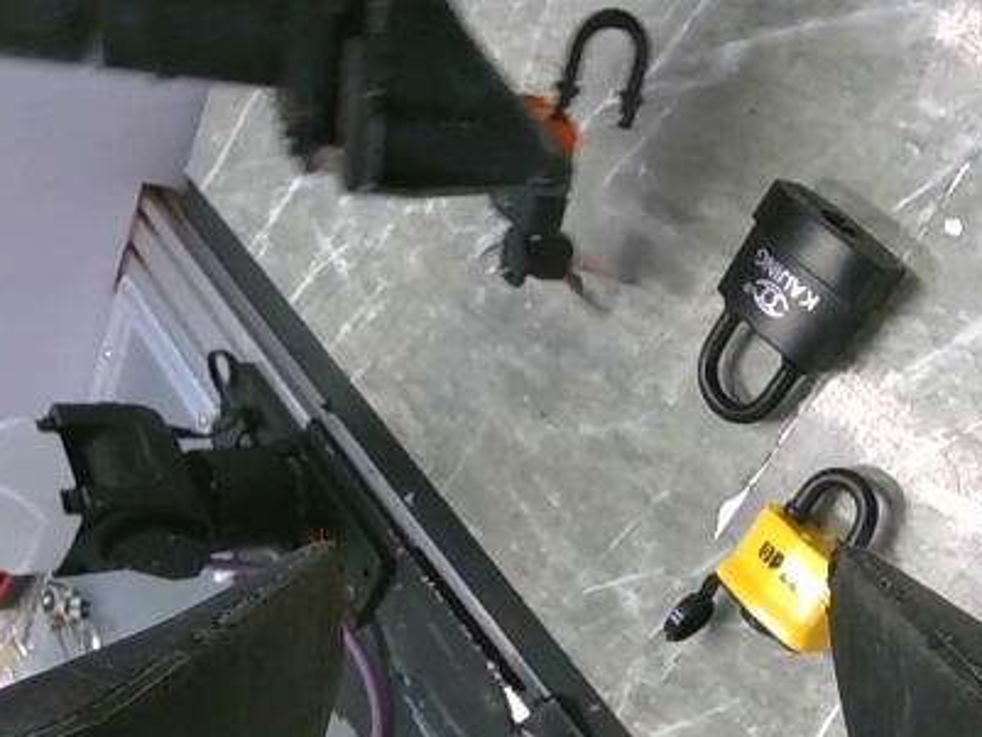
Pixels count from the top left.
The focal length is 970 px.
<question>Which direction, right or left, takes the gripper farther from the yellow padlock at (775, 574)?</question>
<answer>left</answer>
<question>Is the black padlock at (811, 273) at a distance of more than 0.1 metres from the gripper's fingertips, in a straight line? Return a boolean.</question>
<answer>true</answer>
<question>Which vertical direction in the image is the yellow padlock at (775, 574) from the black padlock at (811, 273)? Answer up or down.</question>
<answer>down</answer>
